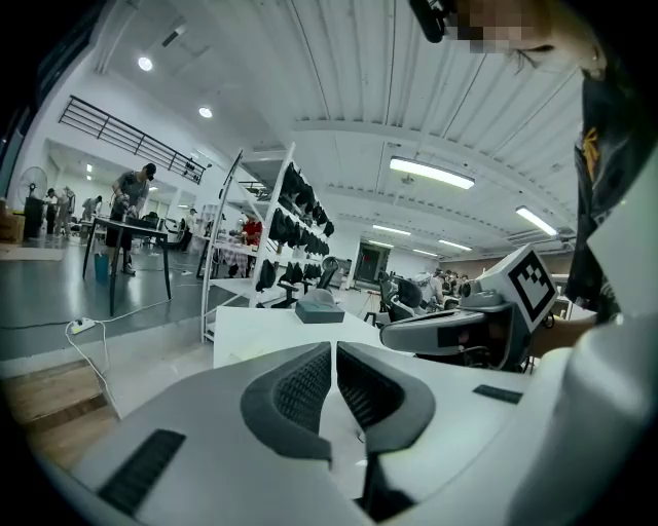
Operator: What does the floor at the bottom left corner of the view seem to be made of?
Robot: It seems to be made of wood or a wood-look material.
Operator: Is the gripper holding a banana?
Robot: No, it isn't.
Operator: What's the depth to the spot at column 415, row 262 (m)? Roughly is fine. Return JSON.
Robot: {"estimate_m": 5.3}
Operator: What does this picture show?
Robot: It is a wide-angle view past a gripper's two dark, textured jaws into a large white workspace with a shelving rack, tables, equipment and several people.
